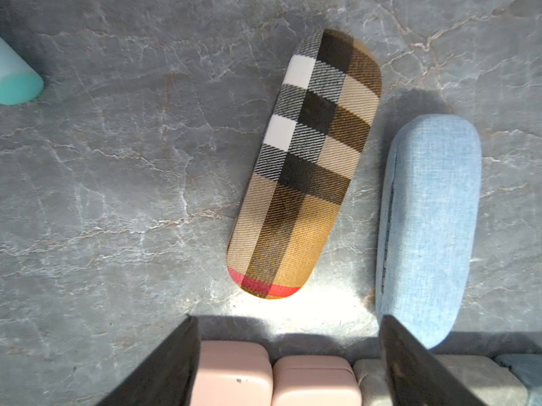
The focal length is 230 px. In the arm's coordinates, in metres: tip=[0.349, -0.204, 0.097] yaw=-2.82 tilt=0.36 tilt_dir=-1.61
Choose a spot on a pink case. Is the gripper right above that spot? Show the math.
Pink case: at (235, 371)
Where the gripper would land: (273, 275)
Error right in the image ~ -0.027 m
Error up in the image ~ -0.067 m
Image right, in the arm's axes = (cos(yaw), sin(yaw)) = (cos(-2.82), sin(-2.82)) = (-0.949, -0.316)
Image up, in the arm's axes = (-sin(yaw), cos(yaw)) = (0.316, -0.949)
Move = error right * image right + error up * image up = -0.027 * (-0.949, -0.316) + (-0.067) * (0.316, -0.949) = (0.004, 0.072) m
Target = tip + move = (0.349, -0.204) + (0.004, 0.072) = (0.353, -0.132) m
Distance to move = sqrt(0.004**2 + 0.072**2) = 0.072 m
Lined up (within 0.02 m)? 0.072 >= 0.02, so no
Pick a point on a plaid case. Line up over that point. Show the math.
Plaid case: at (330, 93)
Where the gripper would land: (273, 275)
Error right in the image ~ 0.031 m
Error up in the image ~ 0.100 m
Image right, in the arm's axes = (cos(yaw), sin(yaw)) = (cos(-2.82), sin(-2.82)) = (-0.949, -0.316)
Image up, in the arm's axes = (-sin(yaw), cos(yaw)) = (0.316, -0.949)
Move = error right * image right + error up * image up = 0.031 * (-0.949, -0.316) + 0.100 * (0.316, -0.949) = (0.002, -0.105) m
Target = tip + move = (0.349, -0.204) + (0.002, -0.105) = (0.351, -0.309) m
Distance to move = sqrt(0.002**2 + (-0.105)**2) = 0.105 m
Lined up to begin with (within 0.02 m)? 0.105 >= 0.02, so no
